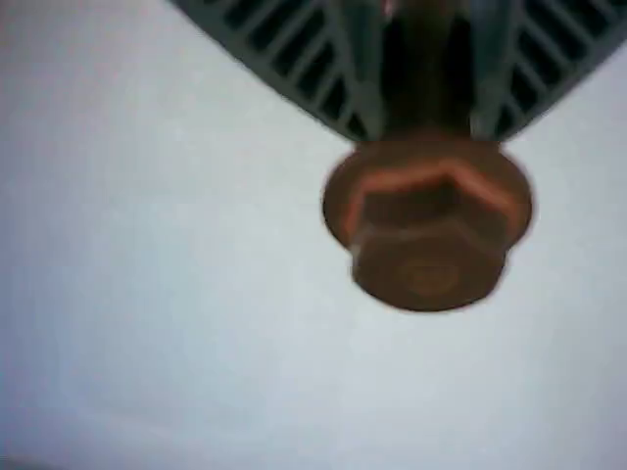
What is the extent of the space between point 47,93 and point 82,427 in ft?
0.602

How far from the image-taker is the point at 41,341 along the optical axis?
23.6cm

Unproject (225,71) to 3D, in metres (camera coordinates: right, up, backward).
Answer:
(-0.033, 0.068, -0.194)

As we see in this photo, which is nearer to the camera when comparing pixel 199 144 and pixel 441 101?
pixel 441 101

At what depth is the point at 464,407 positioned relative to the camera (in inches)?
10.26

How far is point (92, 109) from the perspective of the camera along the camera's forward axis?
0.646ft

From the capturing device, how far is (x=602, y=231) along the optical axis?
0.740 feet

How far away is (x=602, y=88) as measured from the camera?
0.201 metres

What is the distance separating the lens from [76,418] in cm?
25.3

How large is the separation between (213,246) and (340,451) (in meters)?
0.150

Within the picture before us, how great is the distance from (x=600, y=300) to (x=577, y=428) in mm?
88

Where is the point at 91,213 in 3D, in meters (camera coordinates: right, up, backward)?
(-0.101, 0.007, -0.214)

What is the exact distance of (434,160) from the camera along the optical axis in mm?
68

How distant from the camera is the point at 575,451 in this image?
0.276 metres

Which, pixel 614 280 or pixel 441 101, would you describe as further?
pixel 614 280

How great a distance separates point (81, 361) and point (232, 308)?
88mm
